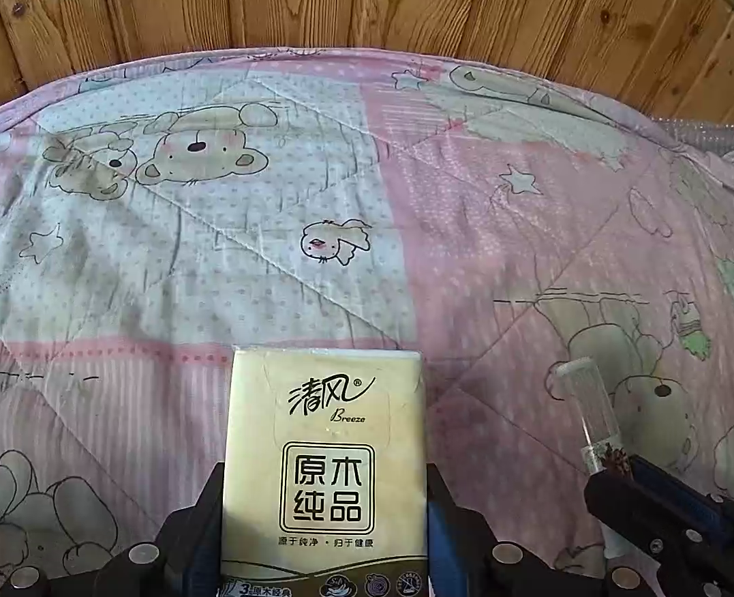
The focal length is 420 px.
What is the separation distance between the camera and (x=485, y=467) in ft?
0.520

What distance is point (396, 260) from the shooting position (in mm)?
206

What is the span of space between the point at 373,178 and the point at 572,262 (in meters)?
0.127

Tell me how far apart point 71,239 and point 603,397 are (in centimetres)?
27.1

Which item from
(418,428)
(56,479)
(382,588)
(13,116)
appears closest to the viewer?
(382,588)

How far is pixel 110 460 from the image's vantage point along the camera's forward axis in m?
0.134

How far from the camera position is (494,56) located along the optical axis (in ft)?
1.038

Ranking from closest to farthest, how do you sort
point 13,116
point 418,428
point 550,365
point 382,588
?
point 382,588, point 418,428, point 550,365, point 13,116

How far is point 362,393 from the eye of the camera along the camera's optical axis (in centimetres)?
10.4

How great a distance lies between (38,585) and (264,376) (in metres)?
0.074

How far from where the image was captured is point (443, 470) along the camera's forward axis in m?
0.155

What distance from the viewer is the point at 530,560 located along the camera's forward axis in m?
0.069

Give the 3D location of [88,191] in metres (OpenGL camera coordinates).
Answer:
(-0.163, 0.072, -0.206)

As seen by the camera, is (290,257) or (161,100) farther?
(161,100)

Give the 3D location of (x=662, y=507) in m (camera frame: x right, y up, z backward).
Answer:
(0.101, -0.063, -0.101)

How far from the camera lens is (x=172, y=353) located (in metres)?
0.163

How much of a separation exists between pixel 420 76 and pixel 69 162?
0.266m

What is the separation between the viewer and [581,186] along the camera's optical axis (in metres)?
0.277

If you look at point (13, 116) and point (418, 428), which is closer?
point (418, 428)

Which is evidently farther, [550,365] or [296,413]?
[550,365]

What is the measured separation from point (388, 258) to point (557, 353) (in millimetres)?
97

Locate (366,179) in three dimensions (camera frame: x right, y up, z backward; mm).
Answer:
(1, 69, -237)

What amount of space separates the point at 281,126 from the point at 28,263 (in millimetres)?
175
